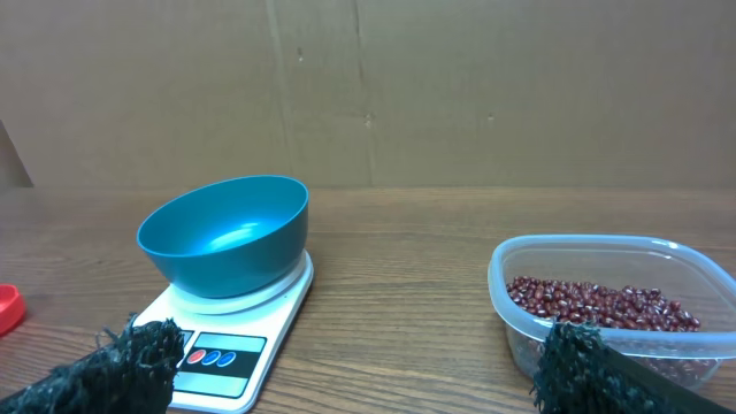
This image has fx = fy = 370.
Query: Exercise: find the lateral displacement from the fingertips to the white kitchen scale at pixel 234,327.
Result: 12.0 cm left
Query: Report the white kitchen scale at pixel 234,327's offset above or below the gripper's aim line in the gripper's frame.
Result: 16.9 cm down
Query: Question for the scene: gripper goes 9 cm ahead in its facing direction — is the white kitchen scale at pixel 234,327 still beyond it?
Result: yes
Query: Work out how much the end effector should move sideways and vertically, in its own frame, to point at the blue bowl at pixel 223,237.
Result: 16.9 cm left, then 14.5 cm down
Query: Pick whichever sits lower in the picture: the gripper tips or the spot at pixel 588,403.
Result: the spot at pixel 588,403
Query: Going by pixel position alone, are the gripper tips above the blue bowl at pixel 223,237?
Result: no
